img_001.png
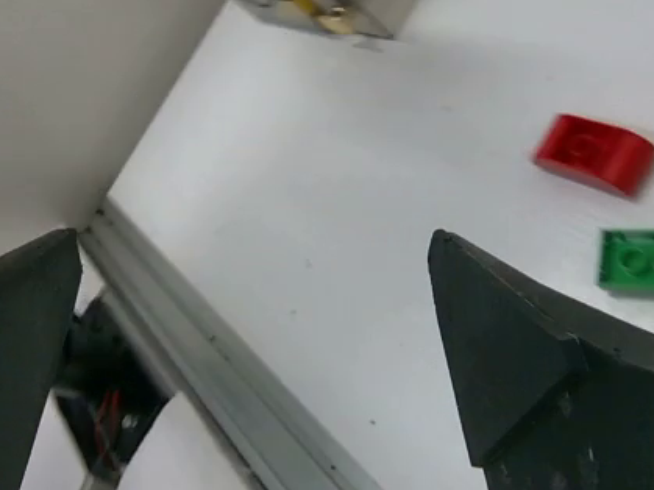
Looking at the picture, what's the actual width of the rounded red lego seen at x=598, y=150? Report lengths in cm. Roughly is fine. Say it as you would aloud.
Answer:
four centimetres
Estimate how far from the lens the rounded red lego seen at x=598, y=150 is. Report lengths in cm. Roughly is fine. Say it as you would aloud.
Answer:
thirty-four centimetres
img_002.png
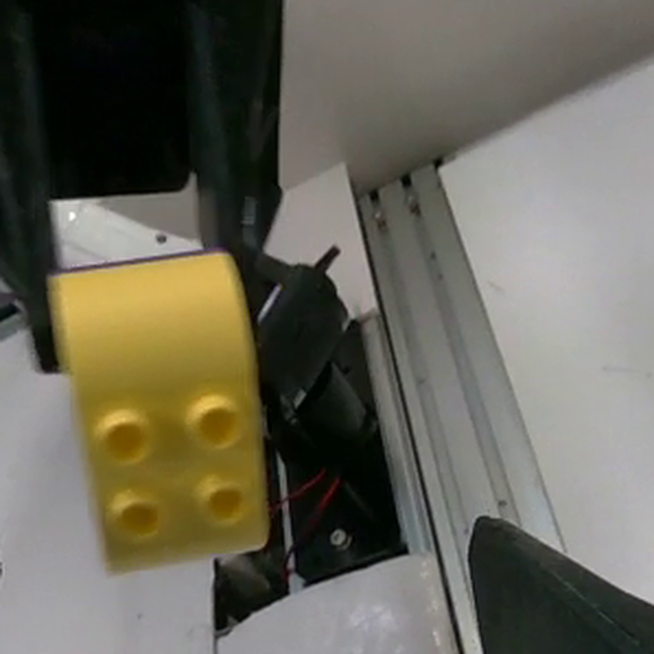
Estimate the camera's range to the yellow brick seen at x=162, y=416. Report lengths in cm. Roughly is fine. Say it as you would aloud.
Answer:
fifteen centimetres
